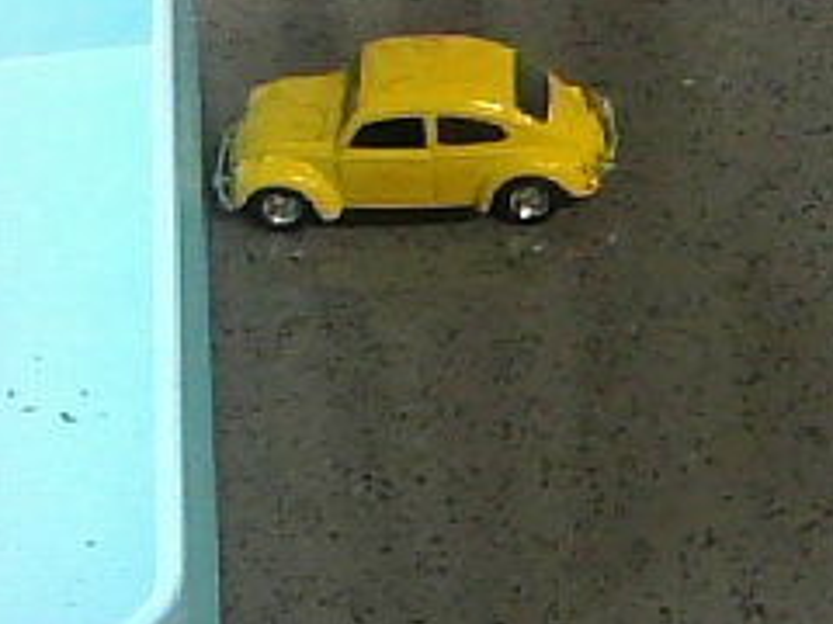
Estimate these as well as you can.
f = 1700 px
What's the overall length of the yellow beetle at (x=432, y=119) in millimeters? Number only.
106

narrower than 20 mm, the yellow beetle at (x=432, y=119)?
no

